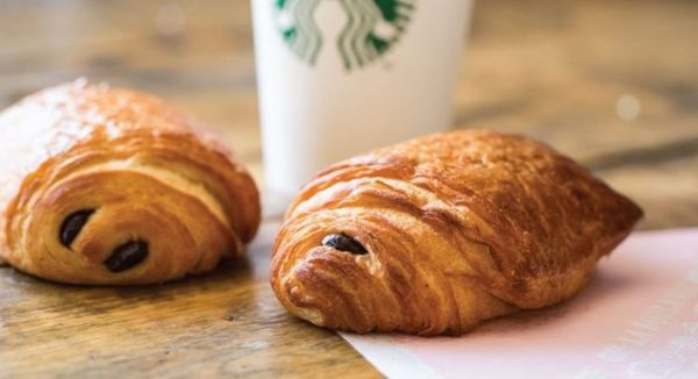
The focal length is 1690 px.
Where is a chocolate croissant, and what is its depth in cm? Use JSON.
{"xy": [446, 235], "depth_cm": 52.2}
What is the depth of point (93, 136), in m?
0.560
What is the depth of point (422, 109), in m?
0.657
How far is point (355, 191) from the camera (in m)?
0.533
